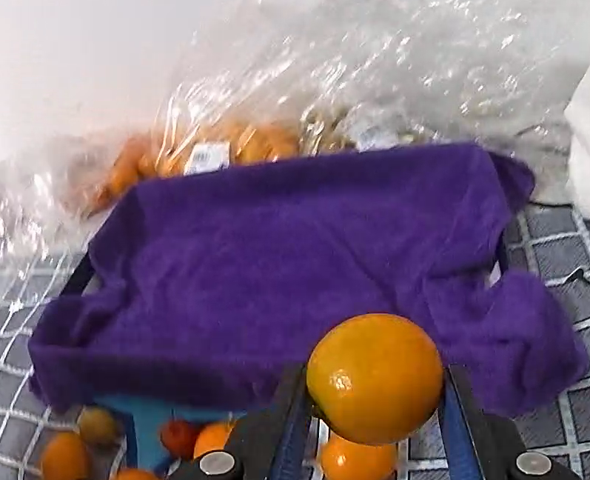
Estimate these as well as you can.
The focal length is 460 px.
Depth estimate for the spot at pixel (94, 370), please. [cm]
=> I'd estimate 27.3cm.
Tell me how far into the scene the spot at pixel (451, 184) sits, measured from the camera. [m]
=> The depth is 0.336m.
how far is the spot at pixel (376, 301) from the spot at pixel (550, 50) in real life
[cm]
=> 30.4cm
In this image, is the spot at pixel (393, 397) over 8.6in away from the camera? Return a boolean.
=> False
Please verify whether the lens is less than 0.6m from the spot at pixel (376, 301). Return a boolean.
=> True
